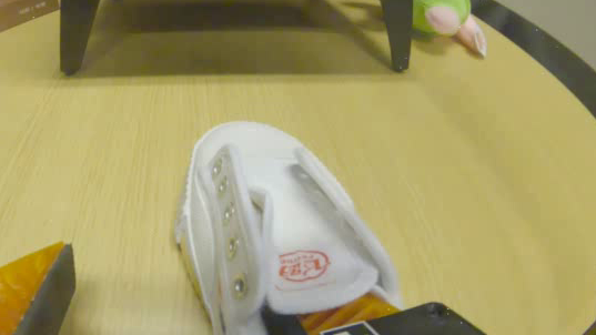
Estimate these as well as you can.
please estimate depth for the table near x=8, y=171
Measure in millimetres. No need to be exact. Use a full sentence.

The table near x=8, y=171 has a depth from the camera of 185 millimeters.

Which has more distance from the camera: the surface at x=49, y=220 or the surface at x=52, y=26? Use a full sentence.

As for the surface at x=52, y=26 and the surface at x=49, y=220, the farther away is the surface at x=52, y=26.

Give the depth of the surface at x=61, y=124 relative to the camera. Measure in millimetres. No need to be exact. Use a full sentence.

From the lens, the surface at x=61, y=124 is about 232 millimeters away.

